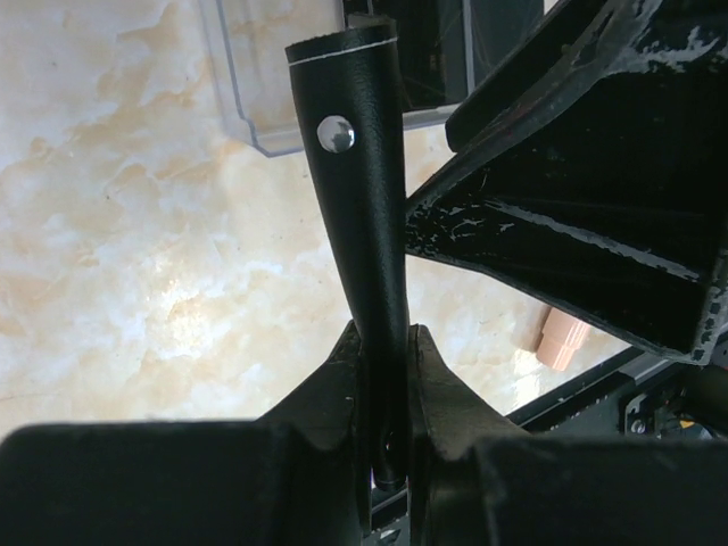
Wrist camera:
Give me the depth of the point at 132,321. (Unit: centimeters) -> About 24.9 centimeters.
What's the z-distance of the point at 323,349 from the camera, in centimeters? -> About 30.1 centimeters.
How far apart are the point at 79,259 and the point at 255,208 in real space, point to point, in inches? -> About 3.3 inches.
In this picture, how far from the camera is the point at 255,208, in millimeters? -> About 257 millimeters.
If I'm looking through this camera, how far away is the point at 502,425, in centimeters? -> About 7.5 centimeters.
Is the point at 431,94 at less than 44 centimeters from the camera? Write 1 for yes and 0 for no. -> 1
